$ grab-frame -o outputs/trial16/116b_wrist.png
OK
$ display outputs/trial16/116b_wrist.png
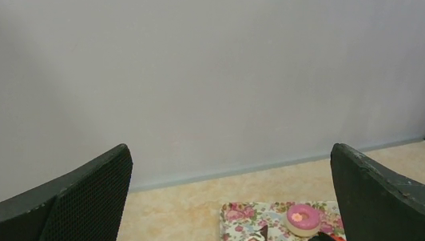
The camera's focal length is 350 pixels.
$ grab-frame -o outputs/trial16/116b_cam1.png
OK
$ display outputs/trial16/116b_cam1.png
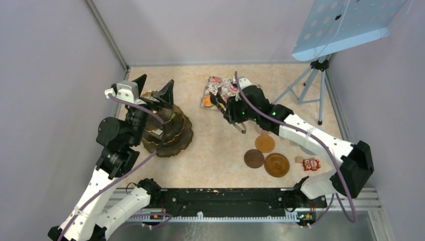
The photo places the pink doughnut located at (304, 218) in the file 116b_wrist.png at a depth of 26.2 inches.
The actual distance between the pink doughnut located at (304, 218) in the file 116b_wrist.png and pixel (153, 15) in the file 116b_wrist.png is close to 18.6 inches.
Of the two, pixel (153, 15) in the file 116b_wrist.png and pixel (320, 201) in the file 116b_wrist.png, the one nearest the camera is pixel (153, 15) in the file 116b_wrist.png.
